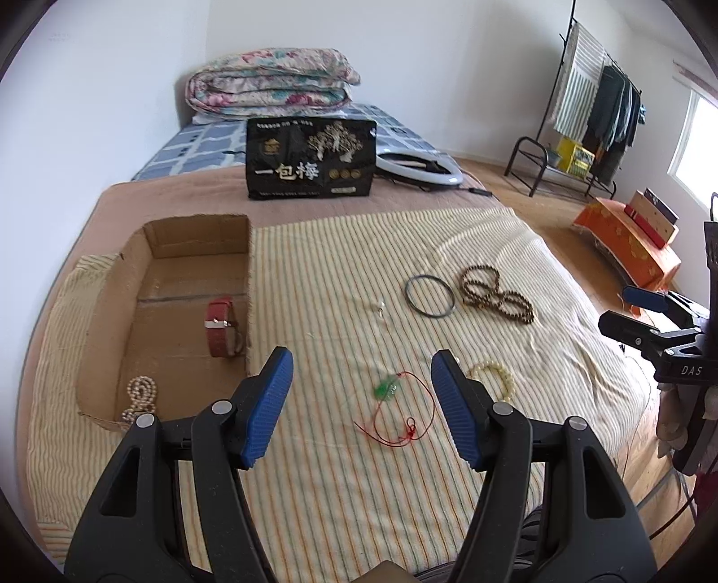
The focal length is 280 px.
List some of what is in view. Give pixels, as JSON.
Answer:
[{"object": "red cord necklace", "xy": [397, 412]}, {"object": "cardboard box", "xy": [101, 323]}]

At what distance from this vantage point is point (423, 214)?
49.0 centimetres

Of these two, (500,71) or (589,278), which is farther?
(500,71)

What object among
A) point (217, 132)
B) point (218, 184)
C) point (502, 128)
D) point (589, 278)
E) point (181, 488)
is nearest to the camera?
point (181, 488)

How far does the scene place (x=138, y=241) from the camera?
0.896 feet

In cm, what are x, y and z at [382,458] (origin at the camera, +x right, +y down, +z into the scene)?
(2.0, 15.4, 20.8)

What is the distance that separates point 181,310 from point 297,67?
105.5cm

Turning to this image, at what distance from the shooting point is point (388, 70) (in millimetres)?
1323

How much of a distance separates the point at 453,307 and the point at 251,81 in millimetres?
1137

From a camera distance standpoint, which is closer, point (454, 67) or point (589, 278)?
point (589, 278)

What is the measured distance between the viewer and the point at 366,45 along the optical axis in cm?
117.3

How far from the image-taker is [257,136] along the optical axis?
15.74 inches

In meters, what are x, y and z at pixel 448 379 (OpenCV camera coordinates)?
(0.031, 0.034, 0.091)

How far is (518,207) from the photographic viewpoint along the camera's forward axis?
144.3 cm

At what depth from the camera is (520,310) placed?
358mm

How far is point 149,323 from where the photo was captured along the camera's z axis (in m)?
0.249

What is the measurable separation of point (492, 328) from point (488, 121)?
2.047m

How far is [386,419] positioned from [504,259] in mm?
347
